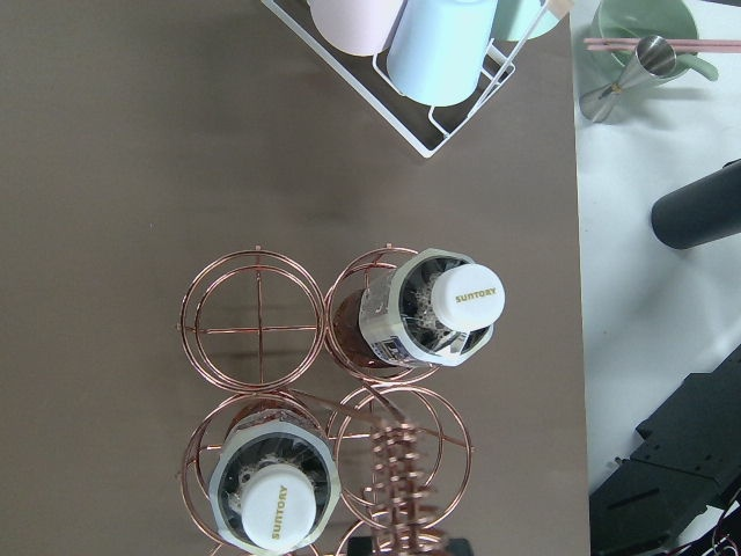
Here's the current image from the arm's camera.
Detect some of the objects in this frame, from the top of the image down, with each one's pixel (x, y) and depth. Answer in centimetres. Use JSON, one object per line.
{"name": "pink cup", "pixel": [353, 27], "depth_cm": 40.6}
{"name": "pink chopsticks", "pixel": [611, 43], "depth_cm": 61.5}
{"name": "light blue cup", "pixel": [438, 49], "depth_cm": 38.4}
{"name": "silver metal jigger", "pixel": [653, 58], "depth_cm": 56.4}
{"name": "white wire rack", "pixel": [427, 129], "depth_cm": 51.2}
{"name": "black cylinder", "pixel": [705, 210], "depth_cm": 57.5}
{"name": "Suntory bottle", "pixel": [440, 307], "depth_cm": 28.1}
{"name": "copper wire bottle rack", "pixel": [406, 428], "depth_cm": 24.9}

